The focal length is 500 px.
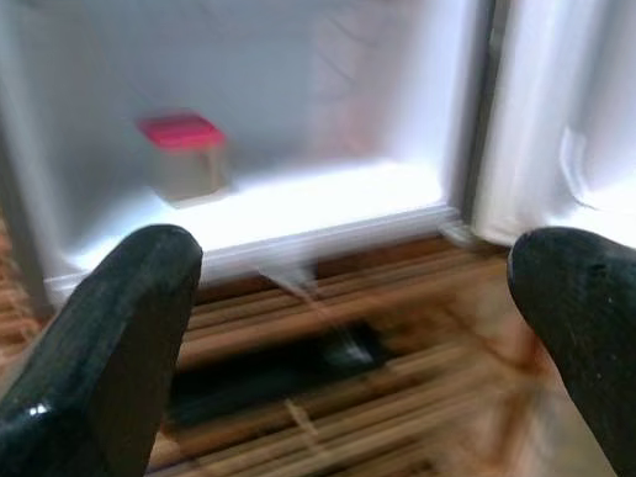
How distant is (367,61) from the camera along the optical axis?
547mm

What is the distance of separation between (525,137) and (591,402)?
32.8 centimetres

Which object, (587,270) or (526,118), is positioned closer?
(587,270)

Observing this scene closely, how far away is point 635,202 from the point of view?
355 mm

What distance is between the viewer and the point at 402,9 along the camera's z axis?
0.48 metres

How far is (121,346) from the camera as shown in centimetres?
6.6

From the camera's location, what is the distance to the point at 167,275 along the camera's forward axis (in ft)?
0.26

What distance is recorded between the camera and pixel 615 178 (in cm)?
35.7

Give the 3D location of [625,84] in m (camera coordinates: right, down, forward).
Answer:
(0.213, -0.107, 0.340)

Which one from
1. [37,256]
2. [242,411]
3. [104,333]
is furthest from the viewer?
[242,411]

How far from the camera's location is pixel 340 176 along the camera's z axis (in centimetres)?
49.5

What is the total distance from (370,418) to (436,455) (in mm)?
212

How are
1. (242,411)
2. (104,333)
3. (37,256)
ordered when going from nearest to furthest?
(104,333), (37,256), (242,411)

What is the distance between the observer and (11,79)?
29.0 cm

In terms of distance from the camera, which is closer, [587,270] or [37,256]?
[587,270]

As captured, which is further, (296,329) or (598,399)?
(296,329)

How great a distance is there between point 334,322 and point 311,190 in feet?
0.40

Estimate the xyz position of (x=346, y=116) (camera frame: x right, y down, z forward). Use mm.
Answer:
(34, -143, 579)

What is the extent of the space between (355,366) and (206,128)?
280mm

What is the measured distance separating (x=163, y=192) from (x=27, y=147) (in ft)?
0.50

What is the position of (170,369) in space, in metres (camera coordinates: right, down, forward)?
(-0.026, 0.023, 0.088)

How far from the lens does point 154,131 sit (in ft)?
1.53

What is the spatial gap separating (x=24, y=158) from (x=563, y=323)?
1.074 ft
